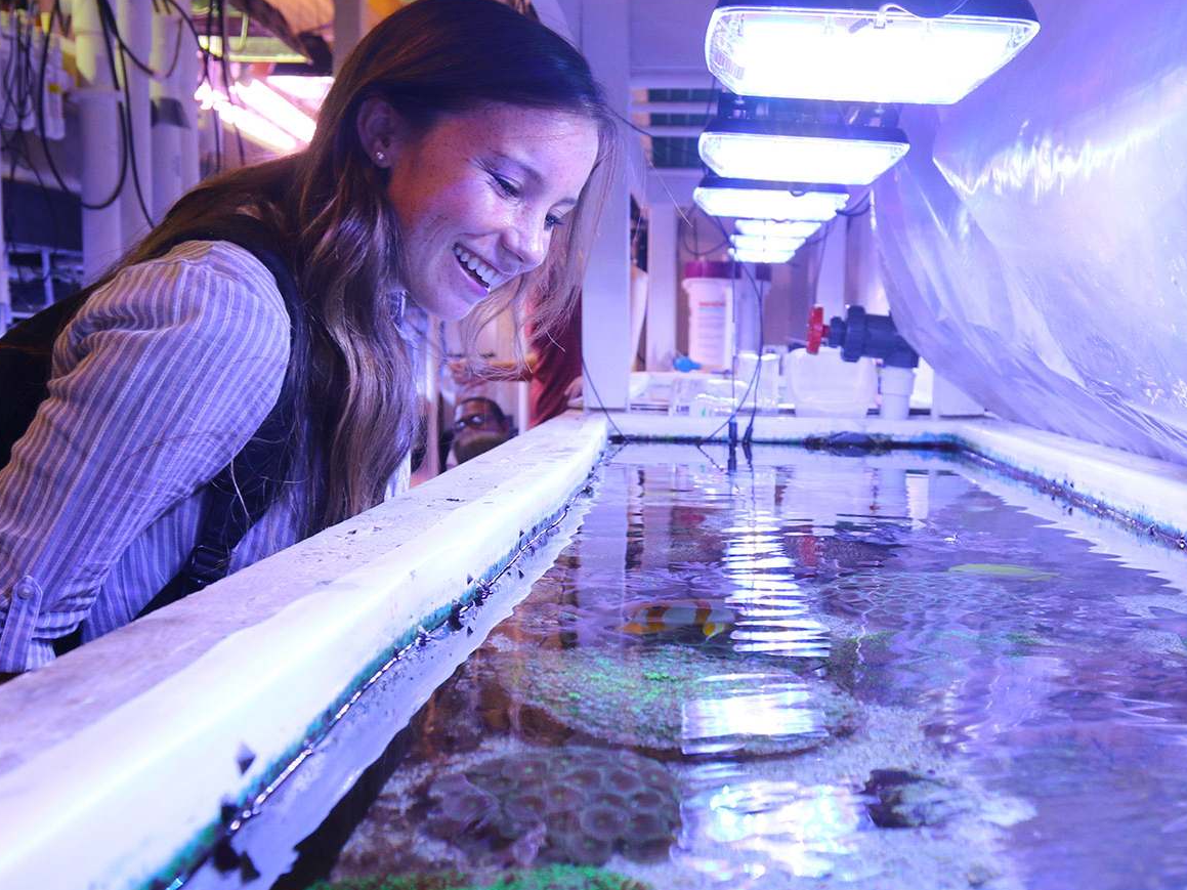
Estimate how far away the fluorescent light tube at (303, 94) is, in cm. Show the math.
Endpoints: (267, 77), (320, 105)
Real span ~ 30.9 cm
Span in the image = sqrt((320 - 267)**2 + (105 - 77)**2) = 60 px
Focal length ~ 1000 px
Depth = focal length * real span / span in the image = 1000 * 30.9 / 60 = 515.0 cm
